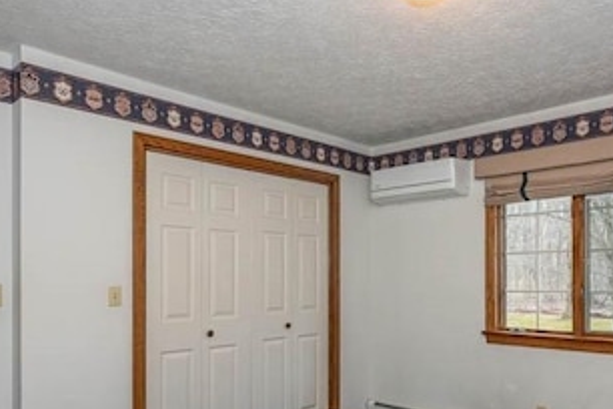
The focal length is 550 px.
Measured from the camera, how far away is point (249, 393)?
11.9ft

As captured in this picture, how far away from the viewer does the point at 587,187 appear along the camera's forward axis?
10.3ft

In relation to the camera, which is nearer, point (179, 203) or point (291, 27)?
point (291, 27)

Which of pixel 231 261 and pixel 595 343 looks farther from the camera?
pixel 231 261

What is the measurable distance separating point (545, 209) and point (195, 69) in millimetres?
2271

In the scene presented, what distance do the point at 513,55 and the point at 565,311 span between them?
1.64 m

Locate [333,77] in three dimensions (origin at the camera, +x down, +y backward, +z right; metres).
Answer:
(-0.66, -3.05, 0.17)

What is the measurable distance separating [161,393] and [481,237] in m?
2.30

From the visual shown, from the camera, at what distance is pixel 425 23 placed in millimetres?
2391

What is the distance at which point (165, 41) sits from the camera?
2740mm

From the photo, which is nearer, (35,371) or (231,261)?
(35,371)

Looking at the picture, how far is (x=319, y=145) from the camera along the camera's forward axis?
13.6 feet

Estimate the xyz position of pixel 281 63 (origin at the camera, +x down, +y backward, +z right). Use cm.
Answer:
(-69, -290, -10)

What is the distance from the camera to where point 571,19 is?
7.49 ft

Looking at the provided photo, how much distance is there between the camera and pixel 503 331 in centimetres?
350

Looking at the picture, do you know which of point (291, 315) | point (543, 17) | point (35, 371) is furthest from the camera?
point (291, 315)

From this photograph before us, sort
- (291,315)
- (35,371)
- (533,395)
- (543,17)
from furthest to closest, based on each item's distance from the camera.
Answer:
(291,315) > (533,395) > (35,371) > (543,17)

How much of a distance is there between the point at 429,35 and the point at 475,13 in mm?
263

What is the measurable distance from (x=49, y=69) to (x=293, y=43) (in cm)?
122

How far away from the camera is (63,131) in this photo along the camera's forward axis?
2.99 metres

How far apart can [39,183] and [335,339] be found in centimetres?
223

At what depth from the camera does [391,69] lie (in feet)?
9.52

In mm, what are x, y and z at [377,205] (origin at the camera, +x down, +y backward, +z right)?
(26, -4434, 601)
